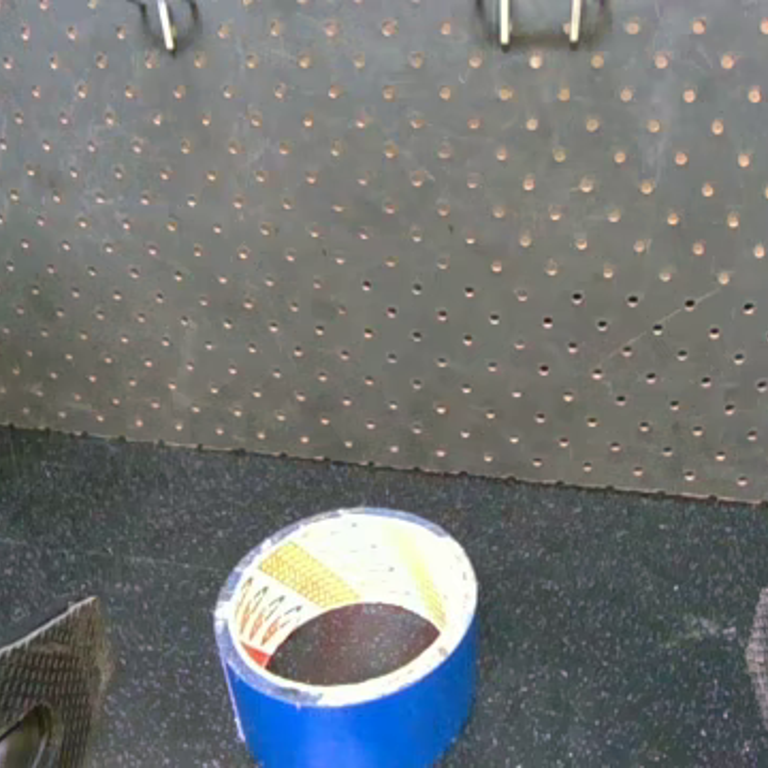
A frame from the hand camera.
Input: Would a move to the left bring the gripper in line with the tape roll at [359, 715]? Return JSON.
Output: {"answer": true}
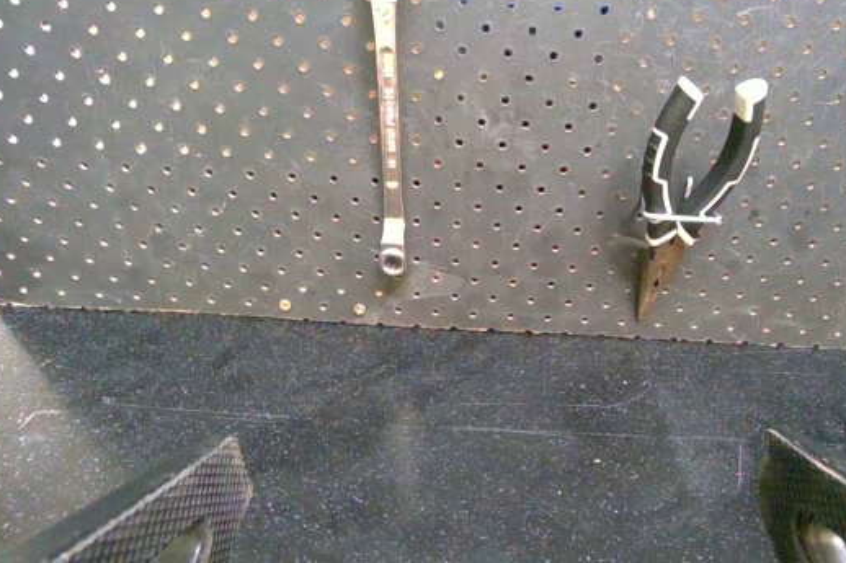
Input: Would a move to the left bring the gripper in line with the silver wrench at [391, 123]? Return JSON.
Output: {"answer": true}
